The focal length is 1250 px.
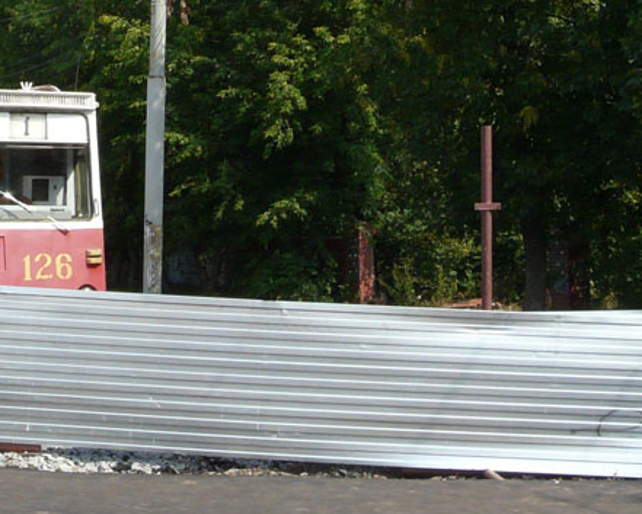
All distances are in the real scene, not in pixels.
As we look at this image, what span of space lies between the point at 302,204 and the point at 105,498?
18.7 meters

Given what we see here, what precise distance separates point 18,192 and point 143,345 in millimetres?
3892

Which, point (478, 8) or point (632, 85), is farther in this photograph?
point (478, 8)

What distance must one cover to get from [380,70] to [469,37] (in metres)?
2.24

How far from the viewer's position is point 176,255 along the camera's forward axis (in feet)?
105

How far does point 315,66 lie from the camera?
2527 centimetres

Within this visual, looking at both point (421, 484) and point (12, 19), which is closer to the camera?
point (421, 484)

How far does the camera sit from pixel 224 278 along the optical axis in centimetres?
3001

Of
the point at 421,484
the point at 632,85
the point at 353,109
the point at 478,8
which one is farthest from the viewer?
the point at 353,109

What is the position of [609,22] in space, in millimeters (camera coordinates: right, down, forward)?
(3697, -3006, 15858)

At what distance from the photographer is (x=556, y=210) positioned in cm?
1849

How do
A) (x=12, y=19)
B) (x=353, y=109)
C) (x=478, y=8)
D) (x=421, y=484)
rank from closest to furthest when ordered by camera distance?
(x=421, y=484)
(x=478, y=8)
(x=353, y=109)
(x=12, y=19)

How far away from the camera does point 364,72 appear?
21.1 m

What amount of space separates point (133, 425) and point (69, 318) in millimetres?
924

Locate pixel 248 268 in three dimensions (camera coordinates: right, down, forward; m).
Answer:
(-1.69, 0.26, 28.98)

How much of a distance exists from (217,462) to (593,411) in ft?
8.95

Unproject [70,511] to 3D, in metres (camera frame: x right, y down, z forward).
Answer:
(-1.49, 1.50, 7.51)

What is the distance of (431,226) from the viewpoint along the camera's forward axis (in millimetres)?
27973

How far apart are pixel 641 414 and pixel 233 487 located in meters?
2.93

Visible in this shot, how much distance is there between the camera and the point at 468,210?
764 inches

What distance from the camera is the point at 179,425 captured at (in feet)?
30.0

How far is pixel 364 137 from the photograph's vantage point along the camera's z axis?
26.2 meters

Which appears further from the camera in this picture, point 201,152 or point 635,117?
point 201,152
